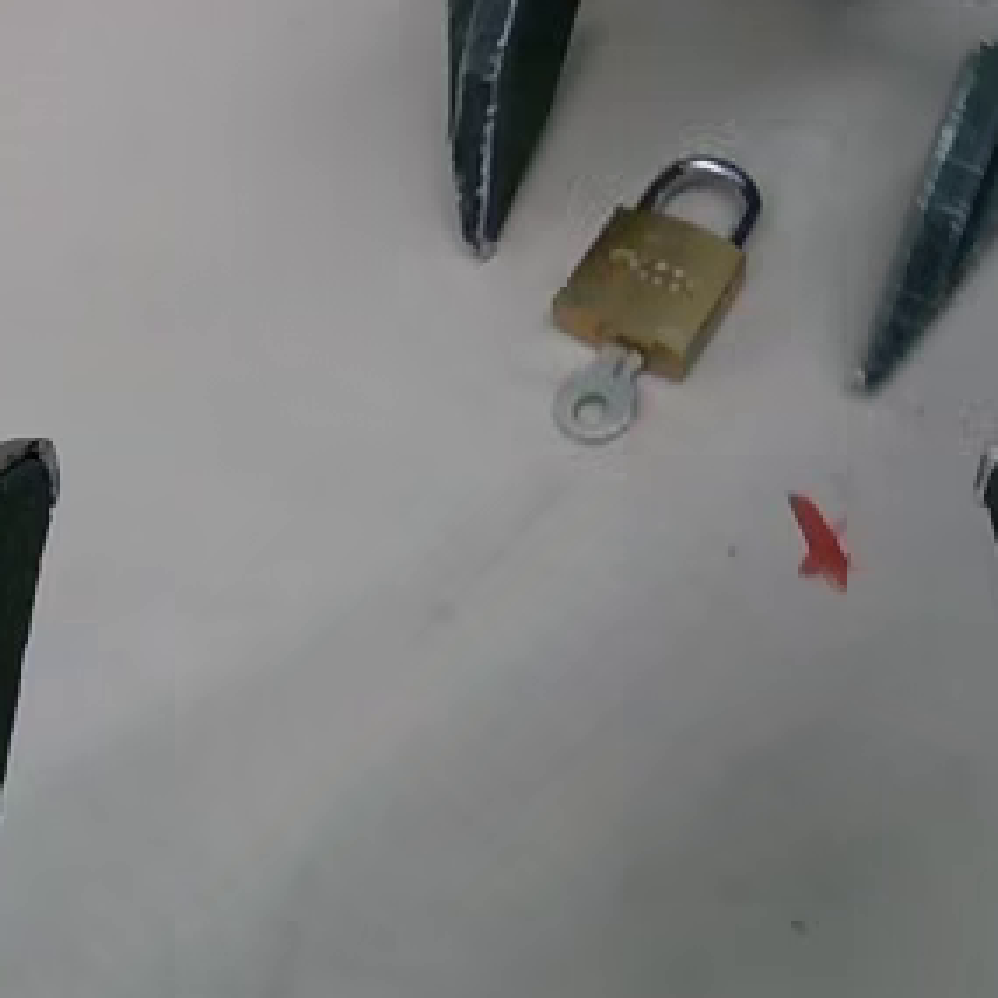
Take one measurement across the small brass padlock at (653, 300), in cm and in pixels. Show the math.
Real size ≈ 2.4 cm
Edge pixels: (588, 257), (708, 336)
Apparent size = √((708 - 588)² + (336 - 257)²) = 144 px
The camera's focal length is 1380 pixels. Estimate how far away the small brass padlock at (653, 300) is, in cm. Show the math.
Depth = focal length · real size / apparent size = 1380 · 2.4 / 144 = 23.0 cm
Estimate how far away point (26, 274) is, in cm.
24.7
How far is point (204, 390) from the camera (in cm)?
23.0
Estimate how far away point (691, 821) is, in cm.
18.1
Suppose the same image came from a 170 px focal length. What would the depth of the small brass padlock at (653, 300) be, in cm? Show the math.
Depth = focal length · real size / apparent size = 170 · 2.4 / 144 = 2.8 cm
